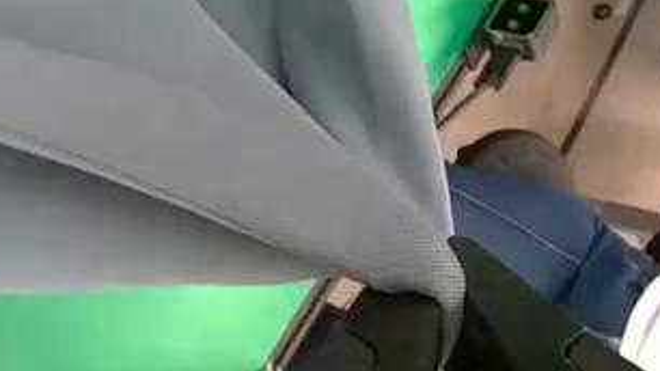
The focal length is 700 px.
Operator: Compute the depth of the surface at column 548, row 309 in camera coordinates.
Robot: 78 millimetres
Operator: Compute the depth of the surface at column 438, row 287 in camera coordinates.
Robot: 86 millimetres
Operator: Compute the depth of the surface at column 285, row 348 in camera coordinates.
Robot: 480 millimetres
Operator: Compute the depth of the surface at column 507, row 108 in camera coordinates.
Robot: 2139 millimetres
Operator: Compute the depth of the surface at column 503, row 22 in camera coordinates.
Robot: 536 millimetres
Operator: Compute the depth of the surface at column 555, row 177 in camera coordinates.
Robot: 1089 millimetres
